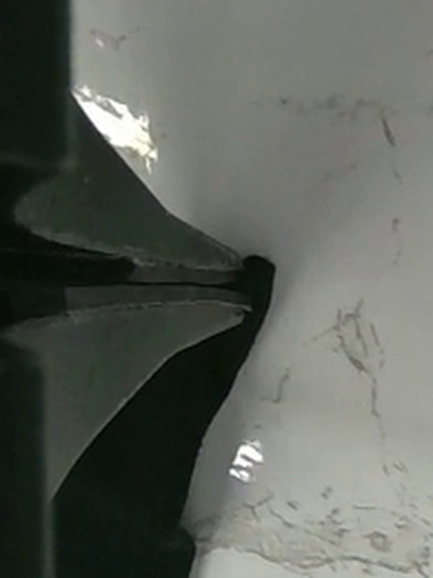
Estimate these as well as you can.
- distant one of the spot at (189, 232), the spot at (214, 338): the spot at (214, 338)
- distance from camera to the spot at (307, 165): 141 mm
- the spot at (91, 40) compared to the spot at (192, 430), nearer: the spot at (91, 40)
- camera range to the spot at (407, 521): 160 mm
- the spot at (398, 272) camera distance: 142 mm
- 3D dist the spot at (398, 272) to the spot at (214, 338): 37 mm
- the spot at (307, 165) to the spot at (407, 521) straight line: 70 mm
